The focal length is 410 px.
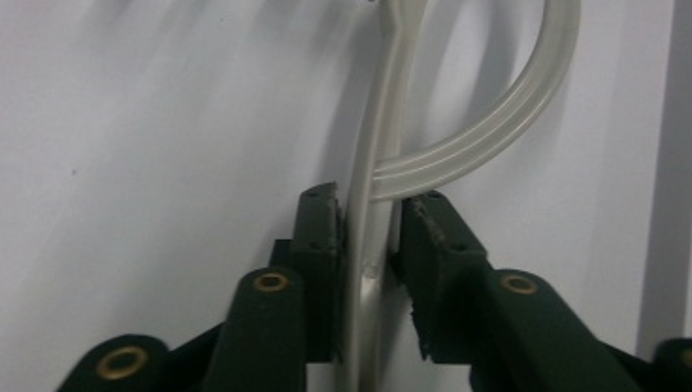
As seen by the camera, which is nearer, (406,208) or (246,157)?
(406,208)

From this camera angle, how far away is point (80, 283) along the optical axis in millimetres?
109

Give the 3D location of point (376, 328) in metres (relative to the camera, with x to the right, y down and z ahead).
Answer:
(0.006, 0.028, 0.087)

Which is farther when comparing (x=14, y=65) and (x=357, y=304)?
(x=14, y=65)

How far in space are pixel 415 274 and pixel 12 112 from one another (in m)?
0.14

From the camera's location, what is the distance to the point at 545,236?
0.375ft

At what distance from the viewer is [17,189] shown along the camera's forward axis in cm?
11.8

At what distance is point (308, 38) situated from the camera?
0.14m

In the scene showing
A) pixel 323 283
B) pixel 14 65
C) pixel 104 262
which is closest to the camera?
pixel 323 283

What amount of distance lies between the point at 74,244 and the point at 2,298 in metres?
0.02

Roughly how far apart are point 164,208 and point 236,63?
5.2 cm

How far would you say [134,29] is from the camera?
5.38 inches

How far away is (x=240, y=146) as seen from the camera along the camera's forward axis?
12.3cm

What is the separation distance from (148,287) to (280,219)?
40 millimetres

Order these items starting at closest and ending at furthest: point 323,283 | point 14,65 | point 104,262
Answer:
point 323,283 → point 104,262 → point 14,65

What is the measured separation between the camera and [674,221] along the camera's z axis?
0.381ft

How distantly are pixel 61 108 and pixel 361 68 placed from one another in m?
0.10

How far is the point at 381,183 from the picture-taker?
9.0 cm

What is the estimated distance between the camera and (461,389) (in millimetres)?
102

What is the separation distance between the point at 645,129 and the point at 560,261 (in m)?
0.05

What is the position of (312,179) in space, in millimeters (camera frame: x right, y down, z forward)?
(-10, -5, 119)

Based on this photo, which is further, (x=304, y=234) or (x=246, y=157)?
(x=246, y=157)

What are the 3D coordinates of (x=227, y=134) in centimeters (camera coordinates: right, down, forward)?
(-3.6, -1.9, 12.4)
